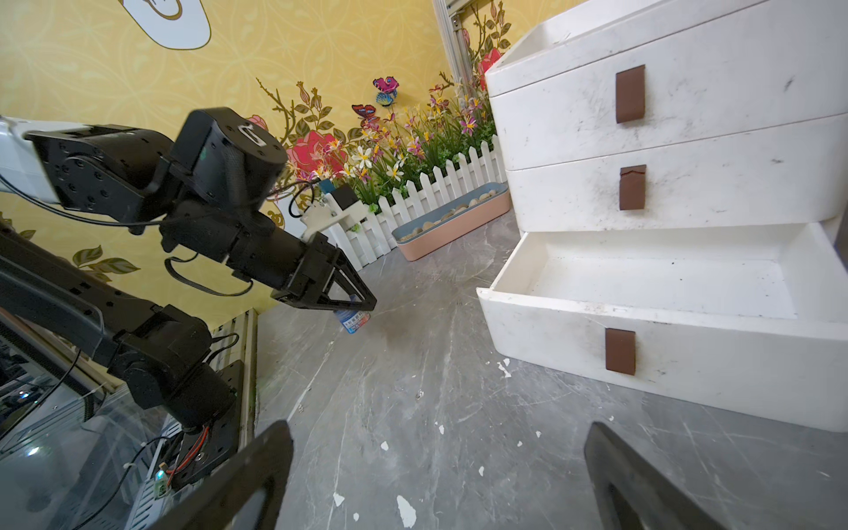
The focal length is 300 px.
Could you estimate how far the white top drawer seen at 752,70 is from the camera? 200 millimeters.
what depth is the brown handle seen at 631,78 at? 232 millimeters.
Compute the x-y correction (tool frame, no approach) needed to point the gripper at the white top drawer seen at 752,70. Right: 214 millimeters, up: 109 millimeters.
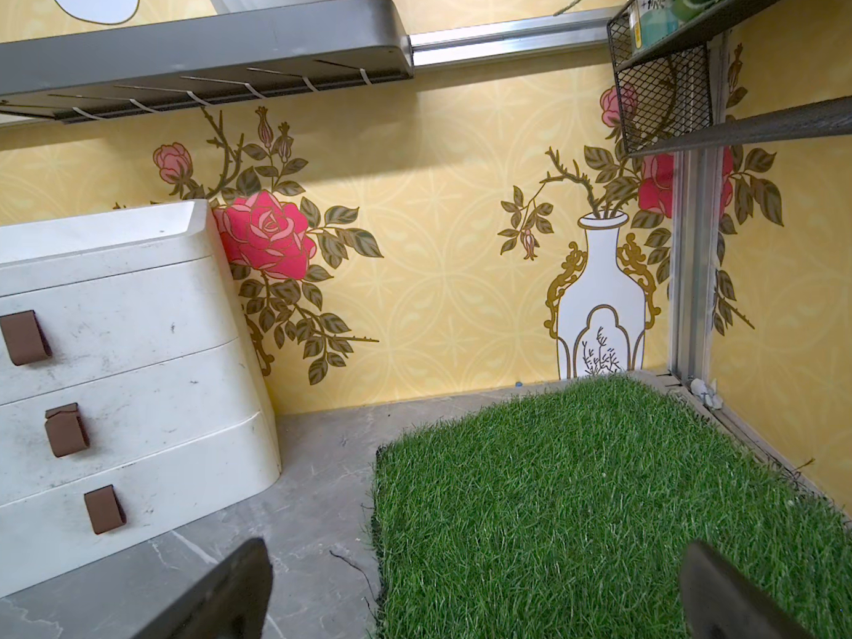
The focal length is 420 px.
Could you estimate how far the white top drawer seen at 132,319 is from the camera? 362 millimeters.
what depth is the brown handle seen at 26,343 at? 325 millimeters.
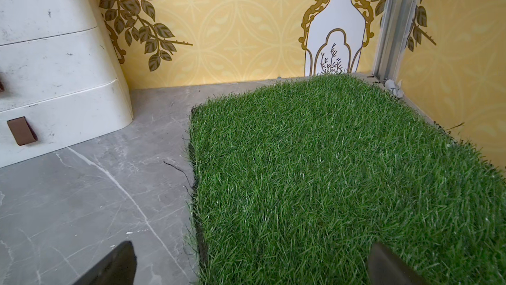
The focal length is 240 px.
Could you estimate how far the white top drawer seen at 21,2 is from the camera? 294 millimeters.
